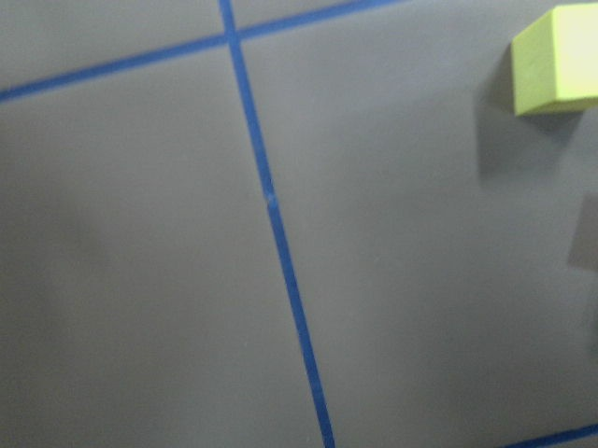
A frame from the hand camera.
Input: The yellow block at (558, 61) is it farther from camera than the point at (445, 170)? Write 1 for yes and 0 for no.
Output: 0
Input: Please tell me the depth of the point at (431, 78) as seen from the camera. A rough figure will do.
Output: Approximately 358 mm.
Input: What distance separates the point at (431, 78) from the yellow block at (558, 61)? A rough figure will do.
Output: It's about 92 mm.
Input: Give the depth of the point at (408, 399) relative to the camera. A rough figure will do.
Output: It's 382 mm away.
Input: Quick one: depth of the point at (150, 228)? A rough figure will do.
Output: It's roughly 369 mm from the lens.
